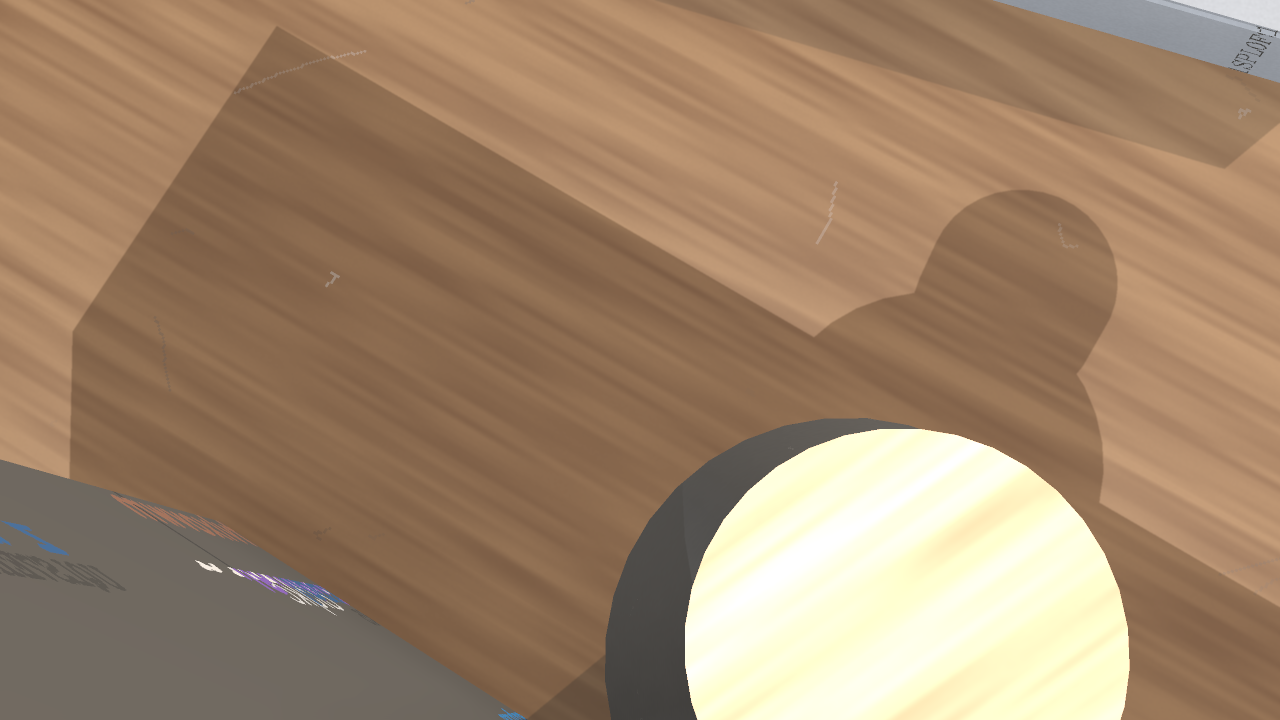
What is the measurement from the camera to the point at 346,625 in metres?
0.31

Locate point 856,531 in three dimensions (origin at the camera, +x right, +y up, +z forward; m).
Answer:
(0.015, -0.012, 0.117)

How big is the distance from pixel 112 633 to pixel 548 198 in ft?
0.64

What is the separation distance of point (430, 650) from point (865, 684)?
24.4 cm

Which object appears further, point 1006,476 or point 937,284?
point 937,284

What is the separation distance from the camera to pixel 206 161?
37.3cm

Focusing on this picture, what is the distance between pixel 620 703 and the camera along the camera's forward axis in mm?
203

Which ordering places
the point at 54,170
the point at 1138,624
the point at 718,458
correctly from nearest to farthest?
the point at 718,458
the point at 1138,624
the point at 54,170

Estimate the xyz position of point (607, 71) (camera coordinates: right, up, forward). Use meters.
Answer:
(-0.007, 0.063, 0.369)

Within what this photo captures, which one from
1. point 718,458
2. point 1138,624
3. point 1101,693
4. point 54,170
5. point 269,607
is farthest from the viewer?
point 54,170

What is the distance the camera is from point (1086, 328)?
0.35 meters

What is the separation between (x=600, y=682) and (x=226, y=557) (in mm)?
83

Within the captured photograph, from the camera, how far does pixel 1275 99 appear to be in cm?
35.6

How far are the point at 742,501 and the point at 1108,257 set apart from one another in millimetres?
253

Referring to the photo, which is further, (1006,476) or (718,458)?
(718,458)

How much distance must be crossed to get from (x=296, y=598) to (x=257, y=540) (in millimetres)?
51

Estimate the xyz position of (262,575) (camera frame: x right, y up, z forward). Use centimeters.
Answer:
(-6.9, -3.9, 31.1)

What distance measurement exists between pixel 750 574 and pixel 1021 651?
0.02m

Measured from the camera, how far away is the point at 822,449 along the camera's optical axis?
0.12m

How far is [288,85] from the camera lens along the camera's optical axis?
1.228ft

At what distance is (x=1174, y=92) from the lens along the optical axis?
0.36 metres

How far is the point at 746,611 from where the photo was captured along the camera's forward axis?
117 millimetres
